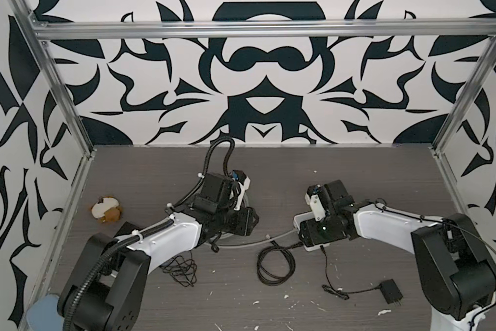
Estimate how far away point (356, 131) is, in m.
1.25
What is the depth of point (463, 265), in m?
0.55
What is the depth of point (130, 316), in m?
0.52
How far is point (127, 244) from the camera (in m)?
0.53
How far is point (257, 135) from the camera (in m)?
1.26
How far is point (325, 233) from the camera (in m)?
0.89
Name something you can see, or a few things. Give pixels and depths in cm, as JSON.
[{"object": "brown white round toy", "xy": [107, 209], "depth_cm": 104.2}]
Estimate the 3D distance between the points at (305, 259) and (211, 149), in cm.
41.4
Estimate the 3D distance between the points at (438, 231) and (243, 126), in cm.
77.6
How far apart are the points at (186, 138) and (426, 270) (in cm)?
90.6
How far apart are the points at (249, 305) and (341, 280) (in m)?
0.24
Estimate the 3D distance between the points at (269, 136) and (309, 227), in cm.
44.9
